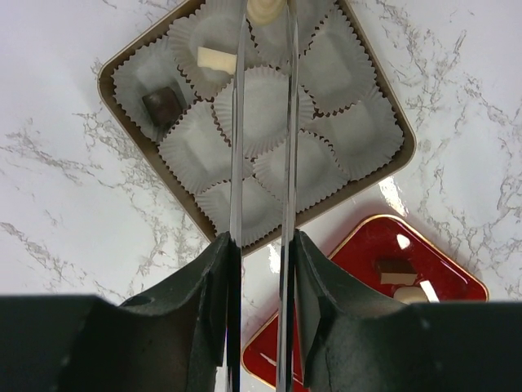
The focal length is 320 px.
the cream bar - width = 0.015 metres.
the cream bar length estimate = 0.031 metres.
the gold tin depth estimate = 0.256 metres.
